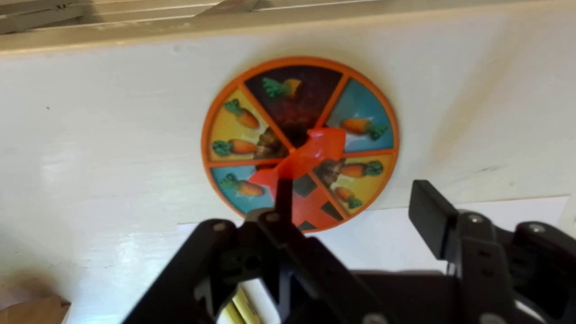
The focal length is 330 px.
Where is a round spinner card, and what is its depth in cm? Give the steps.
Location: (299, 98)
Edge pixels: (206, 118), (394, 165)
Size in the image = sqrt((394 - 206)^2 + (165 - 118)^2) = 194 px
True size ≈ 9.5 cm
Depth = focal length * true size / size in the image = 330 * 9.5 / 194 = 16.2 cm
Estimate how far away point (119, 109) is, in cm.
15.0
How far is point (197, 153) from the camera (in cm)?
16.3
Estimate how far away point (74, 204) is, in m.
0.179
